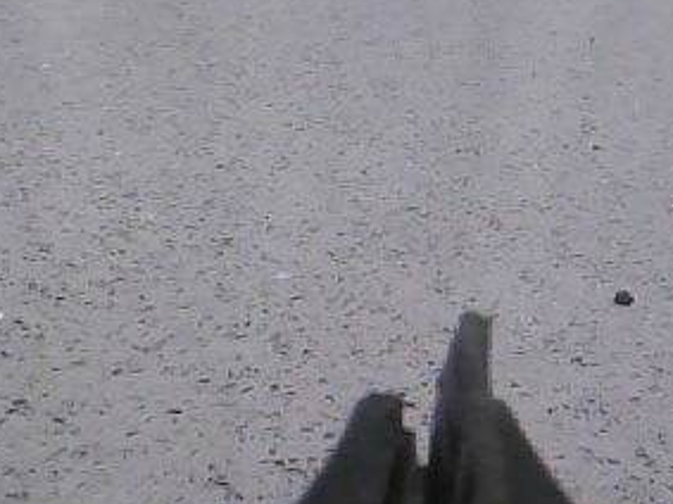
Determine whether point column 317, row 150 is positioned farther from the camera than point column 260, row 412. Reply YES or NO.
YES.
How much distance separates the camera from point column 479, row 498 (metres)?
~0.093 m.
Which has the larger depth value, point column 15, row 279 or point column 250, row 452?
Point column 15, row 279.
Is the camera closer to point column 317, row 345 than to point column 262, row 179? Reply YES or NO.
YES.
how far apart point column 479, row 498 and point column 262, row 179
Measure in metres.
~0.305 m.
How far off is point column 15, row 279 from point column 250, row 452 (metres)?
~0.099 m.
